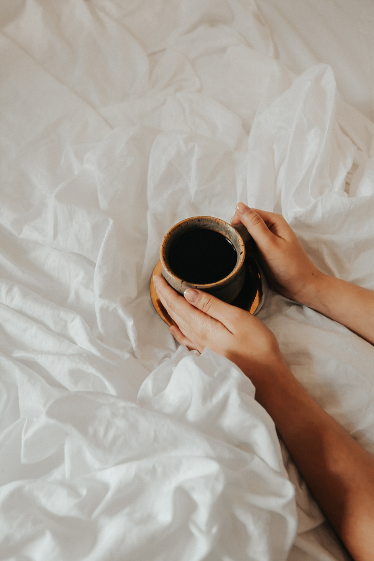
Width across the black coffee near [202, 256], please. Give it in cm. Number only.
7.0
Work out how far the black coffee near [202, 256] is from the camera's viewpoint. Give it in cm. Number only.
50.9
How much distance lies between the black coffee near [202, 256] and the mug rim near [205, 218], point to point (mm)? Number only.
39
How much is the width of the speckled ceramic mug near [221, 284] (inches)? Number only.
3.3
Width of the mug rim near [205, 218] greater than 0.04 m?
Yes.
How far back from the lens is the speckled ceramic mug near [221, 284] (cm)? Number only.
47.8
